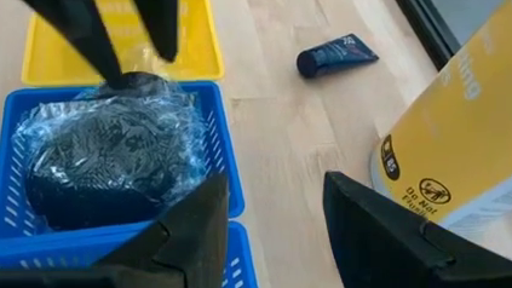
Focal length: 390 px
Input: left or right of the jaws: the dark blue shave-butter tube
Output: right
Input: Estimate the gripper-frame move that brings the fingertips to the blue tray @ column 15, row 225.
Output: left 6 inches / down 4 inches / forward 4 inches
Input: remaining gripper advance to the dark blue shave-butter tube?
Output: 13 inches
